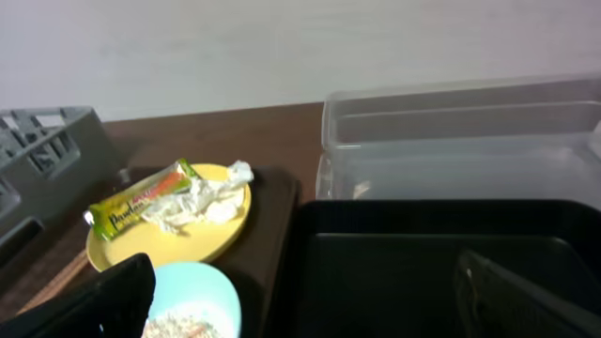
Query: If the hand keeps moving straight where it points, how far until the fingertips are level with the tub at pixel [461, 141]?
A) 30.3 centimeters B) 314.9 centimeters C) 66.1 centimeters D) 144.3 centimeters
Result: A) 30.3 centimeters
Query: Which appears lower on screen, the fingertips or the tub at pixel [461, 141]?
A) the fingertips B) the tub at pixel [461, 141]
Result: A) the fingertips
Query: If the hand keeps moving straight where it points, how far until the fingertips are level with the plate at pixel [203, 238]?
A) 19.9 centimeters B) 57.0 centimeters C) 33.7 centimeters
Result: A) 19.9 centimeters
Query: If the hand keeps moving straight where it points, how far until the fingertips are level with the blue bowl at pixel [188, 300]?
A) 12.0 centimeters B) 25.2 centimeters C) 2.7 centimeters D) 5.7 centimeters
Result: A) 12.0 centimeters
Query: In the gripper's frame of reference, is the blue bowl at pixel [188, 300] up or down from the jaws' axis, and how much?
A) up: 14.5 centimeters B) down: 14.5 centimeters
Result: B) down: 14.5 centimeters
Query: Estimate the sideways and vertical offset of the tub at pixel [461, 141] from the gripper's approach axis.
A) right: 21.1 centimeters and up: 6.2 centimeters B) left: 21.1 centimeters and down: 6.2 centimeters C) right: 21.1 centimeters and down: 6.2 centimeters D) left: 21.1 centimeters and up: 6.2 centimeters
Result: C) right: 21.1 centimeters and down: 6.2 centimeters
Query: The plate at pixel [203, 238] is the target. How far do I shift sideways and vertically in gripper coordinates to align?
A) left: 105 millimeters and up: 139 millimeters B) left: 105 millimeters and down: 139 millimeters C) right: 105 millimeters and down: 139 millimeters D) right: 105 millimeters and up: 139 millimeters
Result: B) left: 105 millimeters and down: 139 millimeters
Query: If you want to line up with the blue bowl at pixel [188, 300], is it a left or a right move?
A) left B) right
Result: A) left
